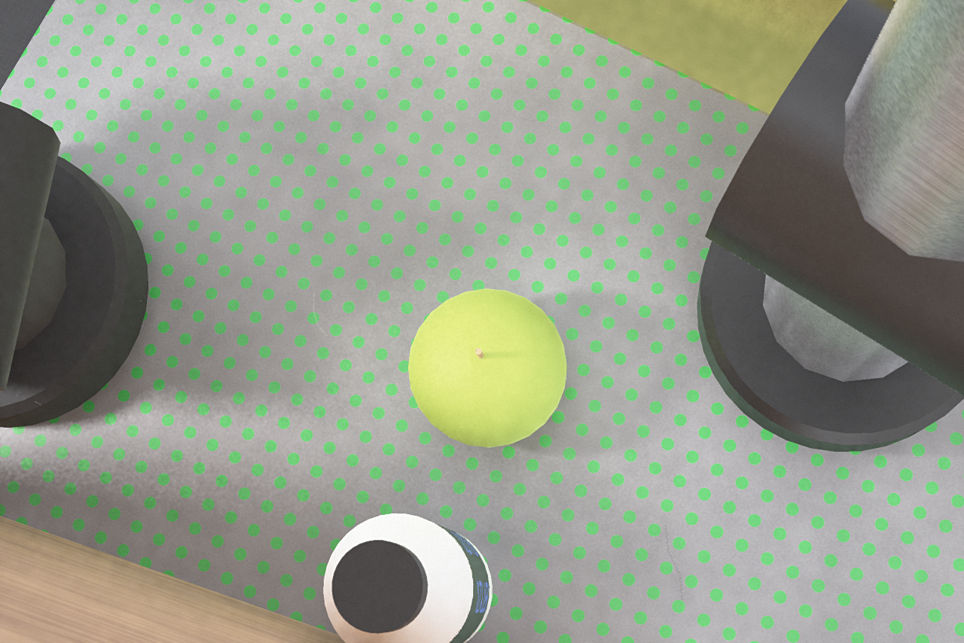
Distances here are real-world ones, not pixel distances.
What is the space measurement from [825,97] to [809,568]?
25.3 centimetres

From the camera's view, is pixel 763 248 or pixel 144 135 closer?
pixel 763 248

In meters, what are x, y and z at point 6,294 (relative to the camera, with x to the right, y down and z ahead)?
(-0.174, -0.010, 0.534)

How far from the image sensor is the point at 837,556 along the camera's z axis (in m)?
0.594

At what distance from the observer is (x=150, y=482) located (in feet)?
2.056

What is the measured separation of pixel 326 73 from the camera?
2.147 feet

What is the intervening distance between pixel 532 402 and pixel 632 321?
0.246 feet

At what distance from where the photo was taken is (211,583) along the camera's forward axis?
61.6 centimetres

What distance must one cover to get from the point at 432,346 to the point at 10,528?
184 millimetres

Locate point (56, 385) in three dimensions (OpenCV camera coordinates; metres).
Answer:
(-0.175, 0.027, 0.603)

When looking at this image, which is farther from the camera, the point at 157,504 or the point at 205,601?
the point at 157,504

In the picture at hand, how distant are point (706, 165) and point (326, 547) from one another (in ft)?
0.752

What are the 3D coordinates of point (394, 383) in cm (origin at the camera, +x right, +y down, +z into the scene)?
(-3.7, 2.7, 62.5)

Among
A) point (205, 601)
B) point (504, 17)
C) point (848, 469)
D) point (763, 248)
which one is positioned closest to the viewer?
point (763, 248)

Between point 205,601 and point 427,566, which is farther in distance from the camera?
point 205,601

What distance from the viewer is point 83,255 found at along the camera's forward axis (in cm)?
61.2

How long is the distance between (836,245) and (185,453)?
32.3cm

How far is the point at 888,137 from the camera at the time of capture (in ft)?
1.220

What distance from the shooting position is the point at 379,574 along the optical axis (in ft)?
1.562

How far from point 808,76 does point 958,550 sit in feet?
0.870

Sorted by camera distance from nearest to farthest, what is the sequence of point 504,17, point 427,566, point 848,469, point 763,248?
point 763,248, point 427,566, point 848,469, point 504,17

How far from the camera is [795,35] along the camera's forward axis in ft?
2.322

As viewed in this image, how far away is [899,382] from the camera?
1.872 feet
